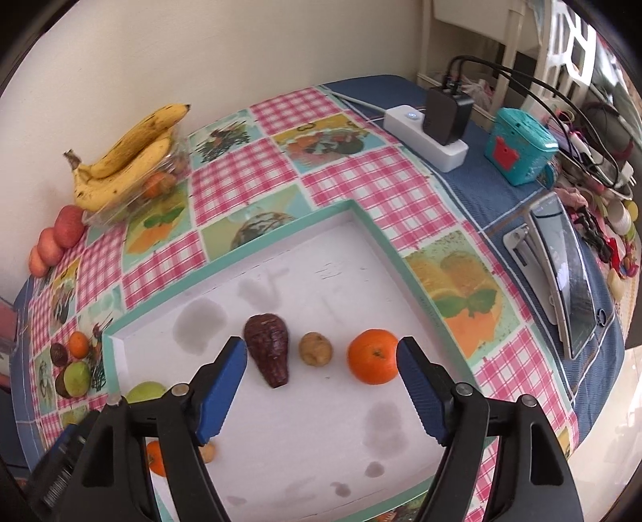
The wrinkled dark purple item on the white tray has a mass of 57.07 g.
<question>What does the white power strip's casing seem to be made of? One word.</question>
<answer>plastic</answer>
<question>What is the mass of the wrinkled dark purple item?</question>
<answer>57.07 g</answer>
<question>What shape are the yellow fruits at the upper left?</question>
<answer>long and curved</answer>
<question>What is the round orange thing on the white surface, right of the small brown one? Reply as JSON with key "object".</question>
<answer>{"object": "orange"}</answer>
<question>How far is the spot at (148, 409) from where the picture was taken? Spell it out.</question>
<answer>Six centimetres</answer>
